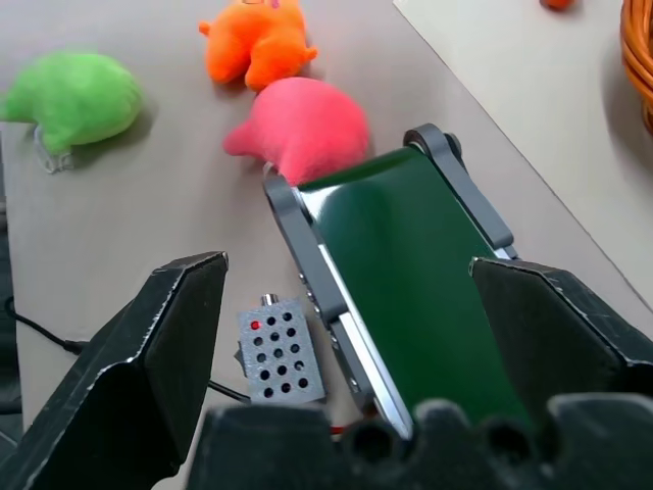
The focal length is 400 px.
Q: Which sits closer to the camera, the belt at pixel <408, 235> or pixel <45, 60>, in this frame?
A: That's the belt at pixel <408, 235>.
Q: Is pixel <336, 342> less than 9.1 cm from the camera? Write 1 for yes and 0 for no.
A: 0
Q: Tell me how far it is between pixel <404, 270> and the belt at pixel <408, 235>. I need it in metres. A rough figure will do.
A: approx 0.02 m
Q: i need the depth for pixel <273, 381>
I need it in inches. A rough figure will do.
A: The depth is 9 in.
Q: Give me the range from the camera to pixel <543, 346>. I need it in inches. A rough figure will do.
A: It's 3 in away.
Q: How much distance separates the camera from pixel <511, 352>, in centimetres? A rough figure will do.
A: 9 cm or so.
